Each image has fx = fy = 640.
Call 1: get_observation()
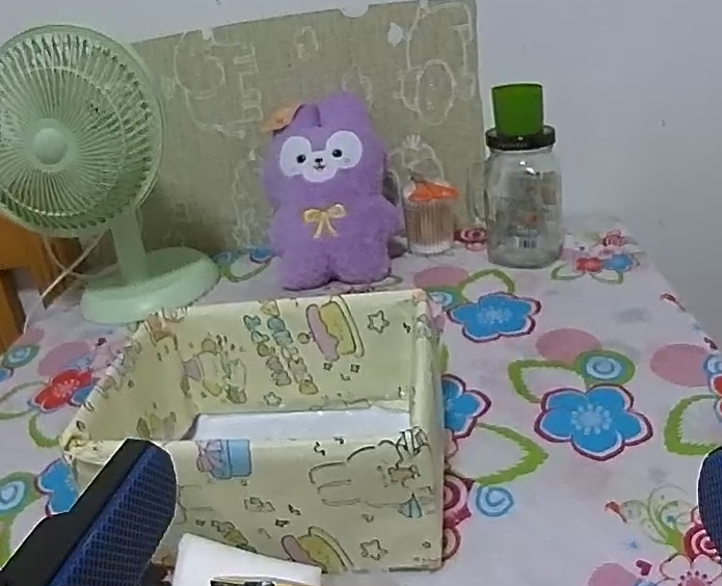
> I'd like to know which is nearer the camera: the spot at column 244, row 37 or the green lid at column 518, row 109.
The nearer one is the green lid at column 518, row 109.
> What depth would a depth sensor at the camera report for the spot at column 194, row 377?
I'd say 0.455 m.
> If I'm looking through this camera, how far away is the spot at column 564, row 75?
Roughly 0.701 m from the viewpoint.
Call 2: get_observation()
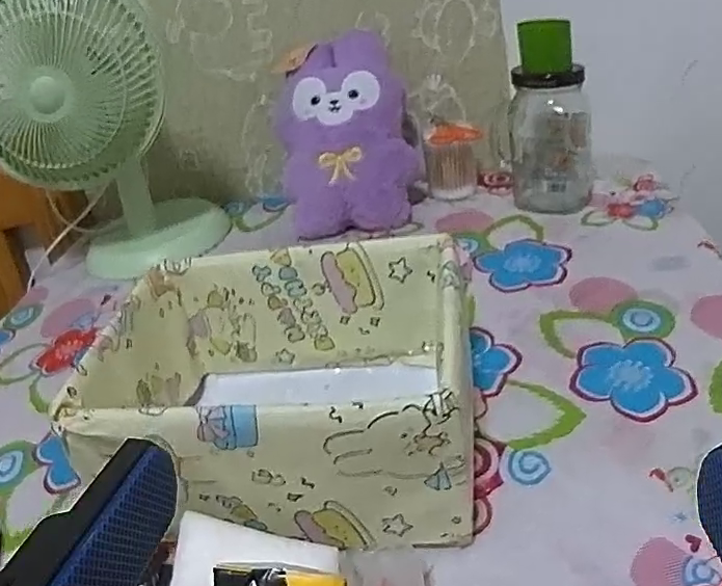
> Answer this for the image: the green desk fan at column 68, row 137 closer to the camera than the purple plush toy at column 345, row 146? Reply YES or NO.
YES.
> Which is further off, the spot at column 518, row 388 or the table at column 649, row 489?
The spot at column 518, row 388 is the more distant one.
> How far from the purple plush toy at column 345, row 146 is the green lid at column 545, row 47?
approx 0.214 m
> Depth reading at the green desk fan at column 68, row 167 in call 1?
Roughly 0.558 m from the viewpoint.
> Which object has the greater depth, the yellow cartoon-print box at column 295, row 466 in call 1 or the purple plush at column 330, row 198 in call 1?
The purple plush lies farther out.
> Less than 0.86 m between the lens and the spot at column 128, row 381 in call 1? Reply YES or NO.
YES.
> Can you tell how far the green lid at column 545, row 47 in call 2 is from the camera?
Roughly 0.537 m.
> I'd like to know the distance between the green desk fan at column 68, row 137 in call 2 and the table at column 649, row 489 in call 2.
Straight line: 0.537 m.
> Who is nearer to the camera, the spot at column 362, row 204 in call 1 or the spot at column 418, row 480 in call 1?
the spot at column 418, row 480 in call 1
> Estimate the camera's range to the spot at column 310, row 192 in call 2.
0.628 m or so.
